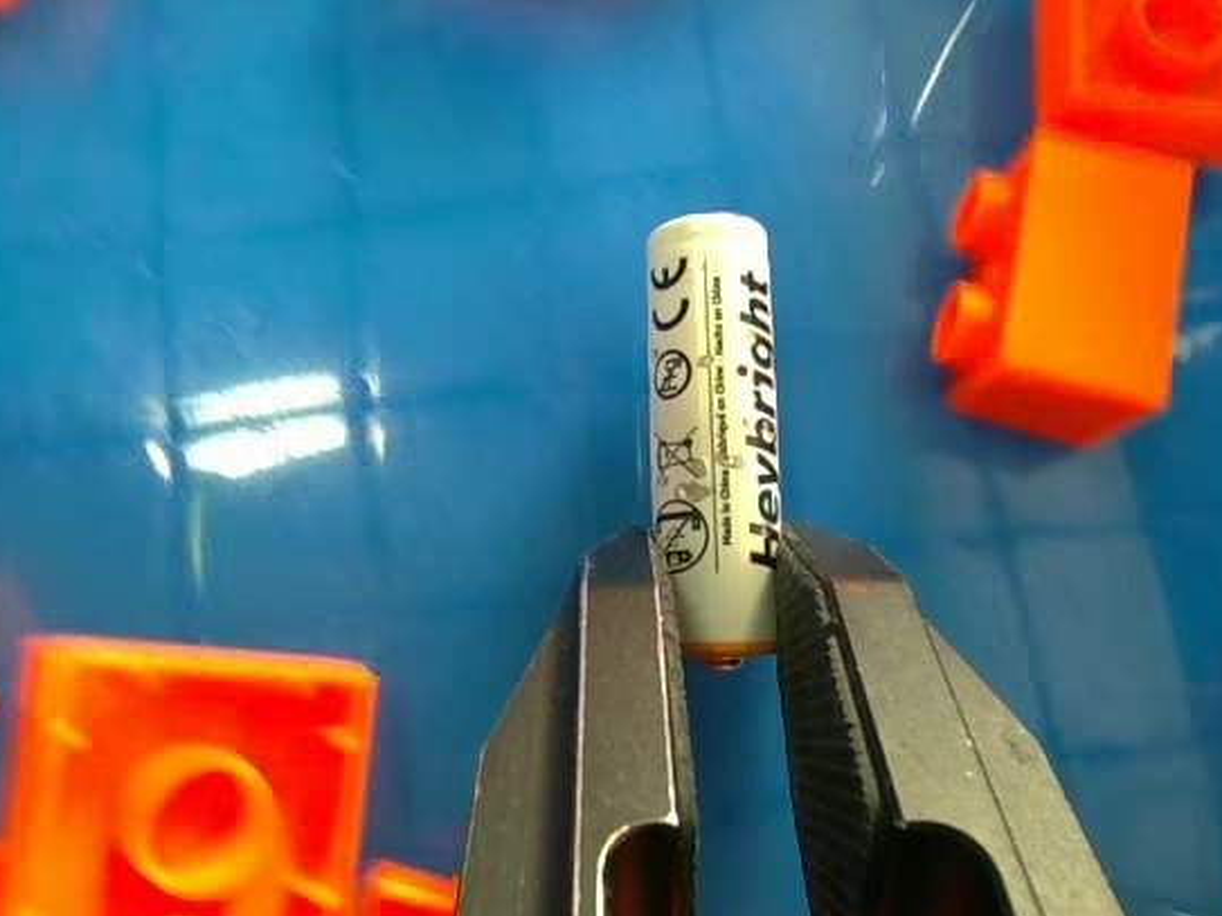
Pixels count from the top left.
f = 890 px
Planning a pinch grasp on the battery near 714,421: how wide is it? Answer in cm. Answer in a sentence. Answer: A grasp on the battery near 714,421 requires a jaw opening of about 1.4 cm.
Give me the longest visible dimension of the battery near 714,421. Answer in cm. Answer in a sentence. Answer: The physical length of the battery near 714,421 comes to roughly 4.9 cm.
